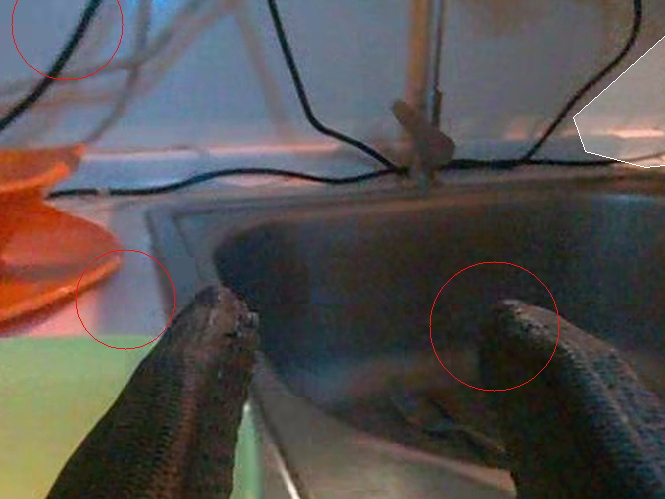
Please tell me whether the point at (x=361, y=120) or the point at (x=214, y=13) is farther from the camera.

The point at (x=361, y=120).

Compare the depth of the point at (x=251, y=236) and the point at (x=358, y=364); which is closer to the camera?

The point at (x=251, y=236).

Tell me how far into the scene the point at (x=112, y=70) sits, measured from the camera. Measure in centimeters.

49.0 centimetres.

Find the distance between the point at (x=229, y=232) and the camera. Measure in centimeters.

43.4 centimetres.

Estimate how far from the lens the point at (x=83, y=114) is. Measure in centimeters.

49.5 centimetres.

